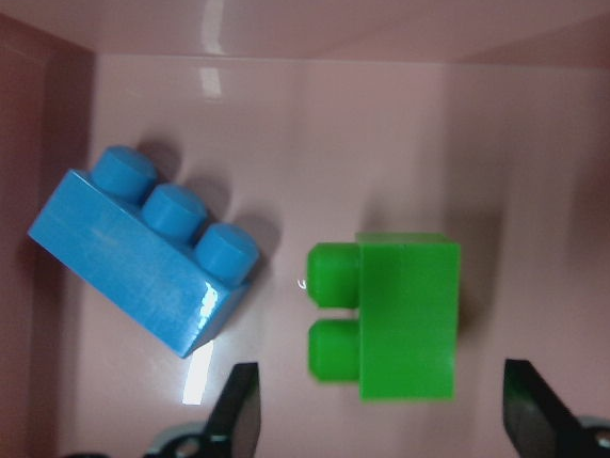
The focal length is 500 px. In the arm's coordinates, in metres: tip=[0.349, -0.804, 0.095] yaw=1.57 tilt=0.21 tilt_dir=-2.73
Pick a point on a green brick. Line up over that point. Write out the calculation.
Green brick: pixel (399, 277)
Spot straight below the gripper: (381, 359)
Error right in the picture ≈ 0.007 m
Error up in the picture ≈ 0.031 m
Picture right, in the arm's axes = (cos(yaw), sin(yaw)) = (cos(1.57), sin(1.57)) = (0.001, 1.000)
Picture up, in the arm's axes = (-sin(yaw), cos(yaw)) = (-1.000, 0.001)
Move = error right * picture right + error up * picture up = 0.007 * (0.001, 1.000) + 0.031 * (-1.000, 0.001) = (-0.031, 0.007) m
New position = tip + move = (0.349, -0.804) + (-0.031, 0.007) = (0.318, -0.797) m
Distance to move = sqrt((-0.031)^2 + 0.007^2) = 0.032 m
Lined up before the move (within 0.02 m)? 0.032 >= 0.02, so no
